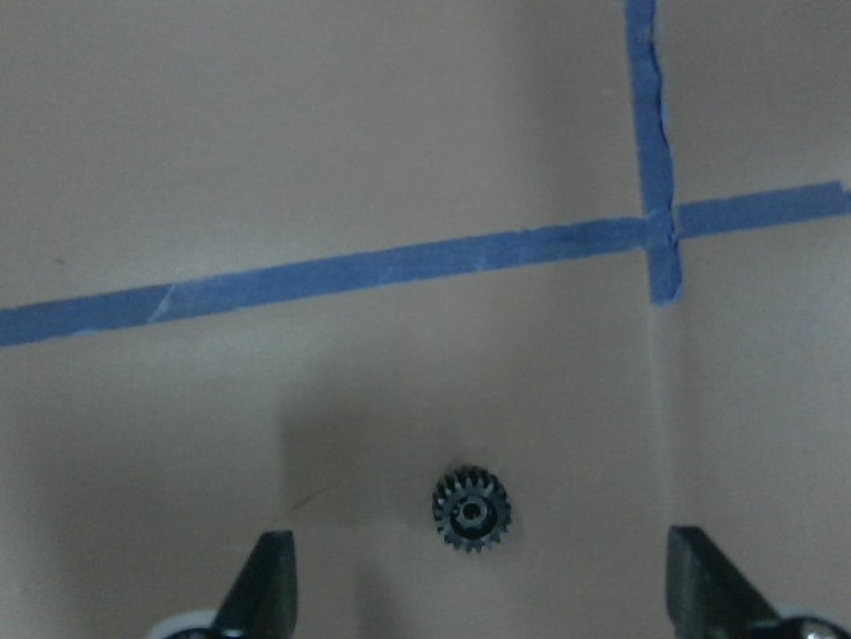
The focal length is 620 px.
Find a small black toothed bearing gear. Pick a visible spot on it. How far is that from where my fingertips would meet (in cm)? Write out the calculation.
Where the fingertips would meet: pixel (476, 543), depth ≈ 16.0 cm
Small black toothed bearing gear: pixel (471, 506), depth ≈ 17.8 cm
Forward = object depth − fingertip depth = 17.8 − 16.0 = 1.8 cm
Right of the fingertips ≈ 0.0 cm
Down from the fingertips ≈ -0.4 cm
Total distance = √(forward² + right² + down²) = √(1.8² + 0.0² + (-0.4)²) = 1.8 cm
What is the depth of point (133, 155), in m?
0.164
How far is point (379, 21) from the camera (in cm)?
16.4
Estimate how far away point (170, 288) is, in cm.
16.8
